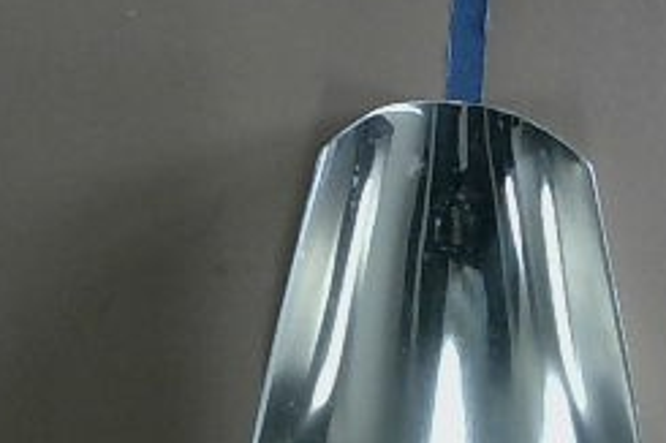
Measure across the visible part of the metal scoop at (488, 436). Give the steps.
Real span ≈ 9.5 cm
Edge pixels: (256, 436), (634, 436)
Apparent span = 634 - 256 = 378 px
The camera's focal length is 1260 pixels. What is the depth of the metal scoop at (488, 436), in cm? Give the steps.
Depth = focal length * real span / apparent span = 1260 * 9.5 / 378 = 31.7 cm
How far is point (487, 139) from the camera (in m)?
0.33
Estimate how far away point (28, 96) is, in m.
0.34
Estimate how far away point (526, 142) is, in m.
0.33
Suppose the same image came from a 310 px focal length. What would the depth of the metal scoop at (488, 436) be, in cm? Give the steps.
Depth = focal length * real span / apparent span = 310 * 9.5 / 378 = 7.8 cm
